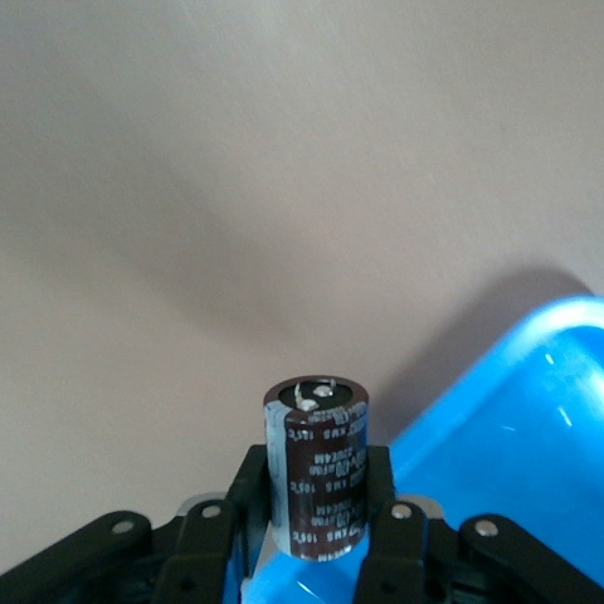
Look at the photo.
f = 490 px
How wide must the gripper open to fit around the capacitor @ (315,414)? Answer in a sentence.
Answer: The estimated width of the capacitor @ (315,414) is 0.027 metres.
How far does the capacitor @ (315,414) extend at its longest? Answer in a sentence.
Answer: The physical length of the capacitor @ (315,414) comes to roughly 0.052 metres.
